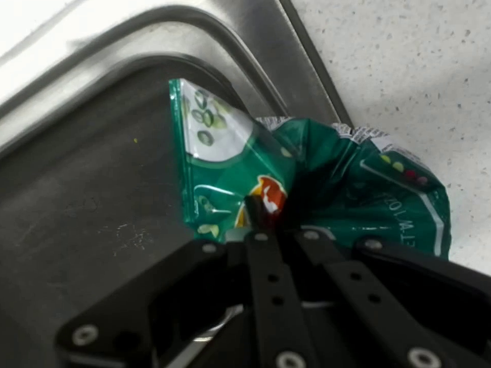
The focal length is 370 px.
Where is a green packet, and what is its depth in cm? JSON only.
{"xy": [358, 188], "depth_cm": 15.2}
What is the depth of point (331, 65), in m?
0.214
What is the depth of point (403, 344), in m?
0.073
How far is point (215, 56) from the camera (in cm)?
21.4
